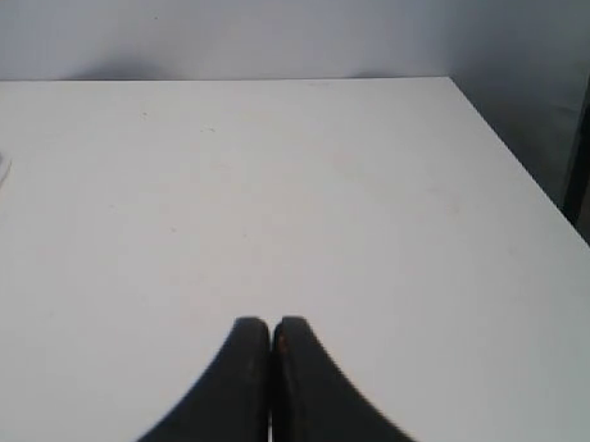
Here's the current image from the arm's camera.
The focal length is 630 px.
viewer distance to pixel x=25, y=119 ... 24 inches
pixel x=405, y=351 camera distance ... 14 inches
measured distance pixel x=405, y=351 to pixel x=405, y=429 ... 2 inches
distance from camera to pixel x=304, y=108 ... 26 inches
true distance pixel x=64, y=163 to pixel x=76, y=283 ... 7 inches
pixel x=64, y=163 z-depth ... 21 inches
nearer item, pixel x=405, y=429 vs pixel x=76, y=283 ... Pixel x=405, y=429
